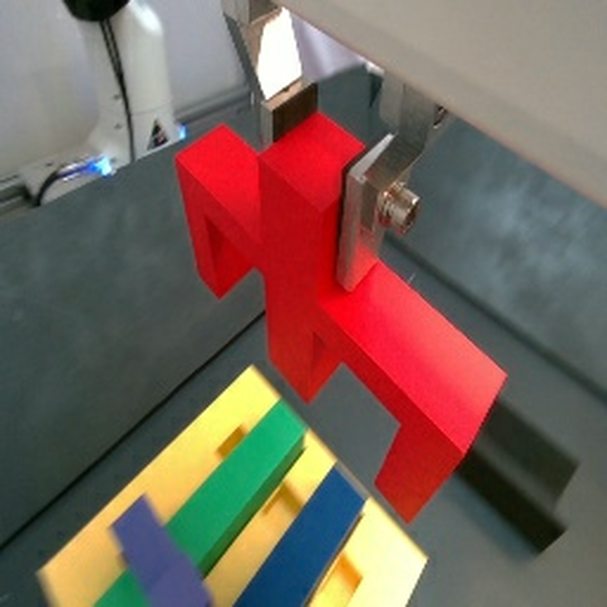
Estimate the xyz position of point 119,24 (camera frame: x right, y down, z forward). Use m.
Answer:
(-0.240, -0.287, 0.500)

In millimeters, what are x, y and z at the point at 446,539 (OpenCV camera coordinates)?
(160, 186, 392)

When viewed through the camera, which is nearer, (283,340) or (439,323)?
(439,323)

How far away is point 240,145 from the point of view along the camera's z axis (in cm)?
18.4

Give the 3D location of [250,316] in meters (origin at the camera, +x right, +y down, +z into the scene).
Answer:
(-0.065, 0.011, 0.527)

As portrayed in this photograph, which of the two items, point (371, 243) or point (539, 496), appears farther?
point (539, 496)

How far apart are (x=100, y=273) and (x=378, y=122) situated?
54.0 cm

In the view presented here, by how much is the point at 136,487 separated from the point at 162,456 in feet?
0.099

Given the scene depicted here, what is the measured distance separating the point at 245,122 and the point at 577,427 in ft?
1.792

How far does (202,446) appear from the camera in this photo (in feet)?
1.210

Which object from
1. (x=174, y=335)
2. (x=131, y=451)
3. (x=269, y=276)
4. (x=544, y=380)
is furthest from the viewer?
(x=544, y=380)

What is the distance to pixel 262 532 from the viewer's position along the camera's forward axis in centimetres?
32.9

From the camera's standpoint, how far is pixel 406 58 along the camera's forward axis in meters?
0.070

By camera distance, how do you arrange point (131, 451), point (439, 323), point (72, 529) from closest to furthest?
point (439, 323) < point (72, 529) < point (131, 451)

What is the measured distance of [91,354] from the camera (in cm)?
40.5

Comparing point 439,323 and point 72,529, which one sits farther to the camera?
point 72,529

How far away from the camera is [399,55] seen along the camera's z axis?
0.071m

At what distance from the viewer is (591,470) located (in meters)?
0.450

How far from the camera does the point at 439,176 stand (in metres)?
0.639

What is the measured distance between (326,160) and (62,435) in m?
0.386

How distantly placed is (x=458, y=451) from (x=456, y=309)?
0.514 meters

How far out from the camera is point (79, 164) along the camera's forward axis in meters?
0.618
